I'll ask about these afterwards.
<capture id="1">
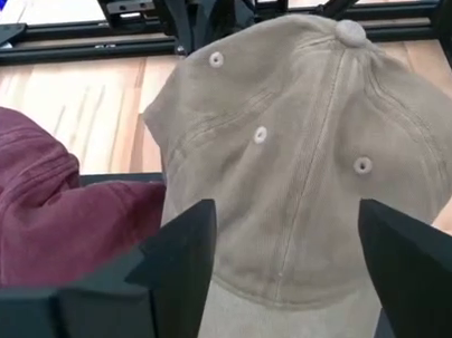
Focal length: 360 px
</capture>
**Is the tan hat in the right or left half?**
Right.

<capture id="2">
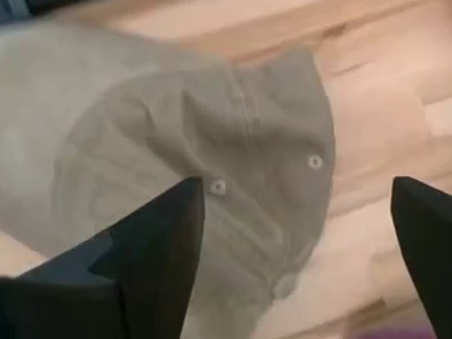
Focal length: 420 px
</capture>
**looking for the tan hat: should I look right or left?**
Left.

